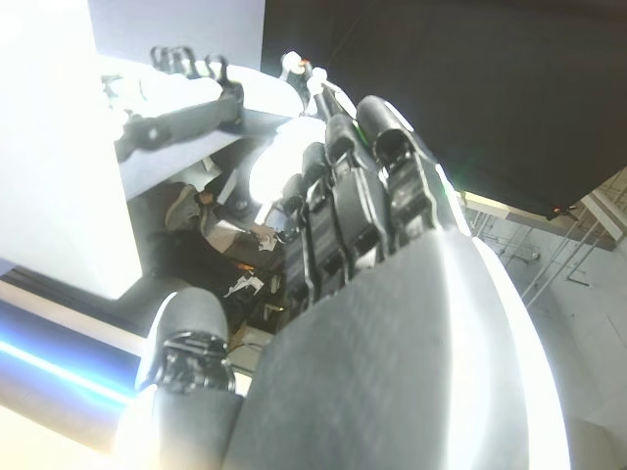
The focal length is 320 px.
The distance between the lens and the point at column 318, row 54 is 67.9 cm.
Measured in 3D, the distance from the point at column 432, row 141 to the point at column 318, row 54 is 31.8 cm.
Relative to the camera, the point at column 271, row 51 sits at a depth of 68.5 cm.
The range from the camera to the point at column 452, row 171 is 81.7 cm.
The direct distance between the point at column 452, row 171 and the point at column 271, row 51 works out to 50.3 cm.
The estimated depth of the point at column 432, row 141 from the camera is 76.2 cm.
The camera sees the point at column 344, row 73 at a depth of 69.0 cm.
